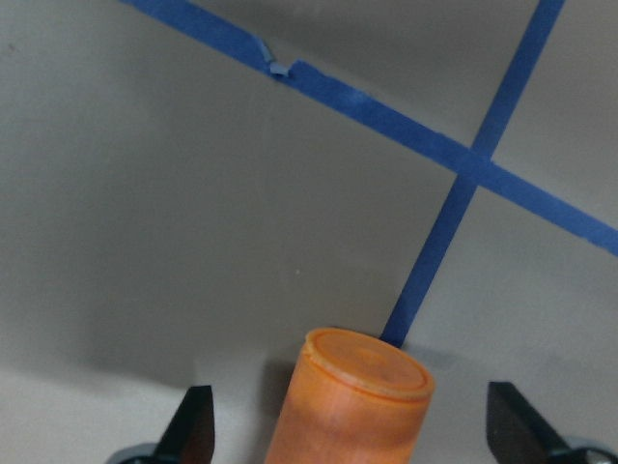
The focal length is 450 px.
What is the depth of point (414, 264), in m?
0.175
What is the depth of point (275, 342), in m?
0.169
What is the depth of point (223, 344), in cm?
16.5
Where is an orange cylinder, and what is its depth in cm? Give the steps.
Position in the image: (359, 395)
Endpoints: (287, 390), (418, 432)
Size in pixels = √((418 - 287)² + (432 - 390)²) = 138 px
Real size ≈ 4.1 cm
Distance = focal length × real size / size in pixels = 450 × 4.1 / 138 = 13.4 cm
